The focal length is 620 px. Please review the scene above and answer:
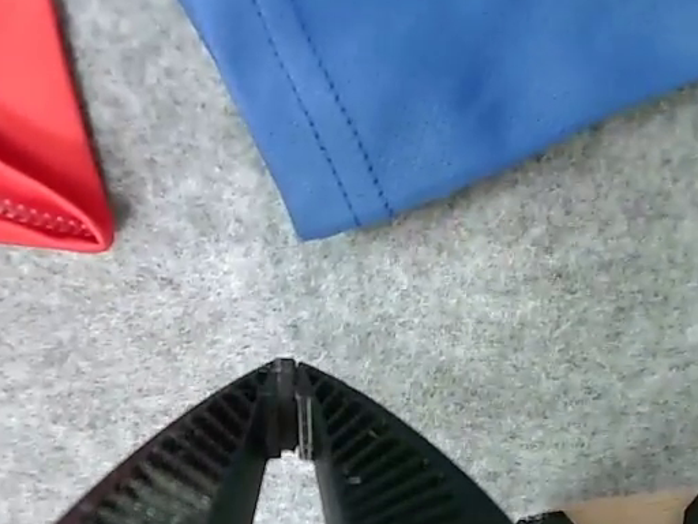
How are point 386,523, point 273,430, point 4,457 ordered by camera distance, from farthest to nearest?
point 4,457, point 273,430, point 386,523

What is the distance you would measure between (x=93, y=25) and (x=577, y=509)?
0.598ft

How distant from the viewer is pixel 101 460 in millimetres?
174

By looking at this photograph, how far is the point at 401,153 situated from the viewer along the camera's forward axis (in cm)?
13.2

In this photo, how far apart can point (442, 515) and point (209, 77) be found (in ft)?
0.321

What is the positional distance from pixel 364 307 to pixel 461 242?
29 mm

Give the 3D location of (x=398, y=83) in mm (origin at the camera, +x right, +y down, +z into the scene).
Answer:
(10, -36, 128)

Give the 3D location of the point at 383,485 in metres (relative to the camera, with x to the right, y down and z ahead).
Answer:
(0.005, 0.033, 0.092)

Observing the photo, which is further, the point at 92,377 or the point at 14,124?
the point at 92,377

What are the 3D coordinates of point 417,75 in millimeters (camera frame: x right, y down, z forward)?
(14, -38, 129)

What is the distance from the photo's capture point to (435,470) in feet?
0.313

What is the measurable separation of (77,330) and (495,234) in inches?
4.25

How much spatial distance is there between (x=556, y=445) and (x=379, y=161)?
0.101m

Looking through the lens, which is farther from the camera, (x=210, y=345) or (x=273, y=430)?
(x=210, y=345)

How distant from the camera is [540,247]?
0.154 m

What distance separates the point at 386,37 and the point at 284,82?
0.073ft

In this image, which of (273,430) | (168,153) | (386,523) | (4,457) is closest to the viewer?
(386,523)

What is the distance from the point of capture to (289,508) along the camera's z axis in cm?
18.2

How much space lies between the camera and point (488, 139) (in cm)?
13.5

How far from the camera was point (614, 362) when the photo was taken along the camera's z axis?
16.8 centimetres

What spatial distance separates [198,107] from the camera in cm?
13.5

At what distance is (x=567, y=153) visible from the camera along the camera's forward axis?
14.4 centimetres
